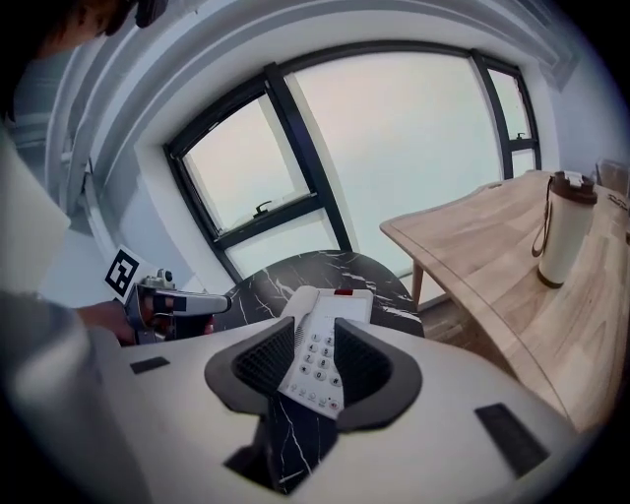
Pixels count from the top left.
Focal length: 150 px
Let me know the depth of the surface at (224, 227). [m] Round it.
about 1.05 meters
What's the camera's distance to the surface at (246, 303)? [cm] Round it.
about 51 centimeters
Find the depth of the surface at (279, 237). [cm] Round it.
about 104 centimeters
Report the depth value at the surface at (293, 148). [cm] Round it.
about 76 centimeters
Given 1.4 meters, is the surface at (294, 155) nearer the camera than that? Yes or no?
yes
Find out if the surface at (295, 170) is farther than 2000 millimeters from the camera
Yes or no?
no
